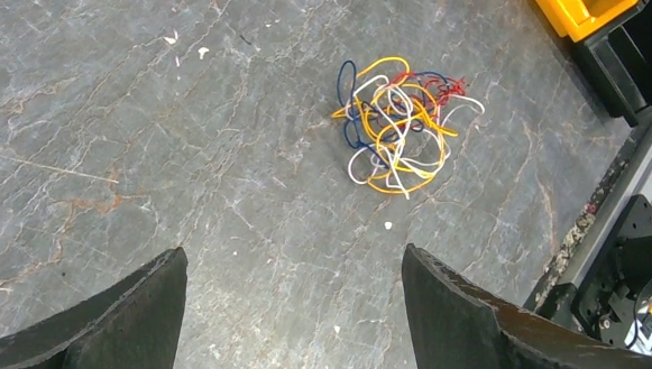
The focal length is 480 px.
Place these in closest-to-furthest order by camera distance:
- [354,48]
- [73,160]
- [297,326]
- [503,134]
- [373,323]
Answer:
[73,160] < [297,326] < [373,323] < [354,48] < [503,134]

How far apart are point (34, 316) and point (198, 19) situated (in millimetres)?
240

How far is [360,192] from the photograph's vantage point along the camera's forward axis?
0.405m

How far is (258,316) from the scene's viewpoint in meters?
0.336

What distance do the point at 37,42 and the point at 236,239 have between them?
187mm

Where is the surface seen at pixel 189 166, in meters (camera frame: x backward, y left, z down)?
(-0.339, 0.097, -0.013)

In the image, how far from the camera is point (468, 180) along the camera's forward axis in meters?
0.468

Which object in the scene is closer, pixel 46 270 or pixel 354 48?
pixel 46 270

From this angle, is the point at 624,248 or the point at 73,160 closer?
the point at 73,160

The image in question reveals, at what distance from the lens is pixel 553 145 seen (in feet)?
1.791

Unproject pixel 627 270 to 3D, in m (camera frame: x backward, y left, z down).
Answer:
(-0.513, -0.313, 0.090)

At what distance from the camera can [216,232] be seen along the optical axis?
0.336m

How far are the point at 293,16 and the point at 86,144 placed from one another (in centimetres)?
20.6

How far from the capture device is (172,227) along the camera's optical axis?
322 millimetres

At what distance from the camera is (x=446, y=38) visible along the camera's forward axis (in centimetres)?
50.4

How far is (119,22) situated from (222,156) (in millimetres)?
120

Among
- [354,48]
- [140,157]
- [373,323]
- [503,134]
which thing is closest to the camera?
[140,157]

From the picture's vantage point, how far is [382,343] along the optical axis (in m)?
0.378

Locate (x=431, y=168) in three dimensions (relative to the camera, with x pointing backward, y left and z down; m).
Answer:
(-0.450, -0.096, -0.014)

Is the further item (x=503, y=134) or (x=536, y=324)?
(x=503, y=134)

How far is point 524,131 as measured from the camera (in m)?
0.528

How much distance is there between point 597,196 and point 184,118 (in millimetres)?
470

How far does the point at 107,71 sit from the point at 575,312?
47.6 centimetres
